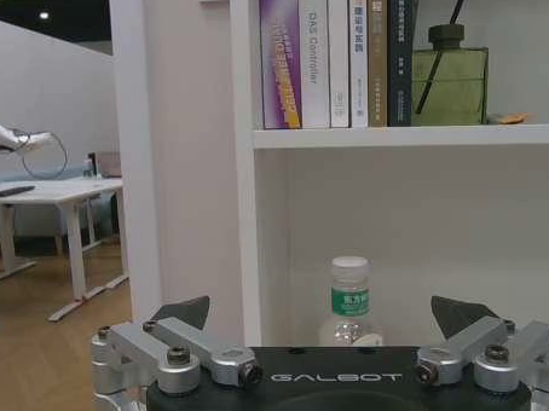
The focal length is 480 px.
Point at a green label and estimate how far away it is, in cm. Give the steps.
Pixel: (347, 304)
Edges: (331, 302), (368, 302)
Size in pixels = 368 − 331 = 37 px
Physical size ≈ 3.9 cm
Distance from the camera = focal length × physical size ÷ size in pixels = 480 × 3.9 ÷ 37 = 50.6 cm
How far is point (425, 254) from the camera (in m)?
0.71
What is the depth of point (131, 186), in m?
0.74
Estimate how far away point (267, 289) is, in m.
0.54
